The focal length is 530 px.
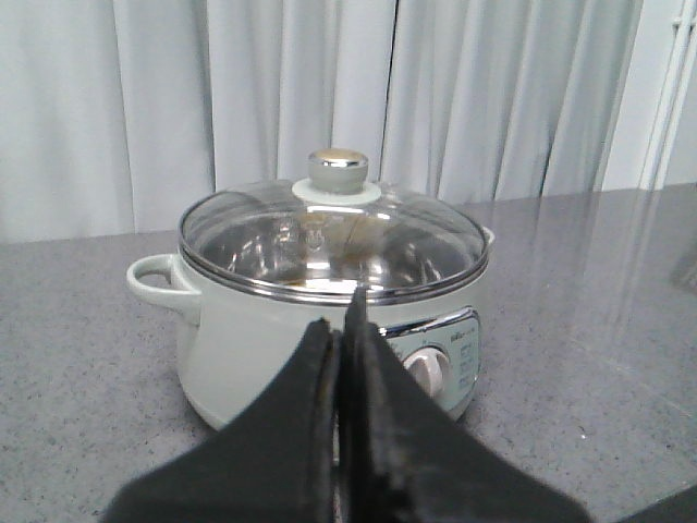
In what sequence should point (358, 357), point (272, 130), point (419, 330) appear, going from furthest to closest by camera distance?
point (272, 130)
point (419, 330)
point (358, 357)

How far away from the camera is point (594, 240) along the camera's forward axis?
859 mm

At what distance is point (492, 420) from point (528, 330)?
0.16 meters

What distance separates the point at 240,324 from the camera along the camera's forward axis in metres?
0.33

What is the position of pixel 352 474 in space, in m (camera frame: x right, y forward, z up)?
(0.000, 0.092, -0.041)

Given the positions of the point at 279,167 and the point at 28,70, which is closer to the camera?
the point at 28,70

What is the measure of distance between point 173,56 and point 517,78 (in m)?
0.60

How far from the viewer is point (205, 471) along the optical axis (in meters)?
0.06

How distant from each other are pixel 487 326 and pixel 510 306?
6.3 cm

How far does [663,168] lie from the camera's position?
3.933 ft

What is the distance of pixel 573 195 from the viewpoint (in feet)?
3.68

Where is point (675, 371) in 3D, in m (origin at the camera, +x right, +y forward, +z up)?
(0.310, 0.511, -0.127)

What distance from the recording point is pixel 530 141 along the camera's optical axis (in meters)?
1.04

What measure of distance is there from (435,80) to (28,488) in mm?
800

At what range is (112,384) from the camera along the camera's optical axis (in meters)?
0.45

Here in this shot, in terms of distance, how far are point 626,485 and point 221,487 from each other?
40.6 cm

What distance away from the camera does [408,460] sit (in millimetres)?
65

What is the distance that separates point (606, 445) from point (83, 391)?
0.42 m

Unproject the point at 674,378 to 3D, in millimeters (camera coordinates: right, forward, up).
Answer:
(302, 499, -131)

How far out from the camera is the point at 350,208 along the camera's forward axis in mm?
386

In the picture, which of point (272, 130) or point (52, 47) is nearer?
point (52, 47)

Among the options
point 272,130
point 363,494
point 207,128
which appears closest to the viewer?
point 363,494

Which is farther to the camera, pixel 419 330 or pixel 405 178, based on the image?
pixel 405 178
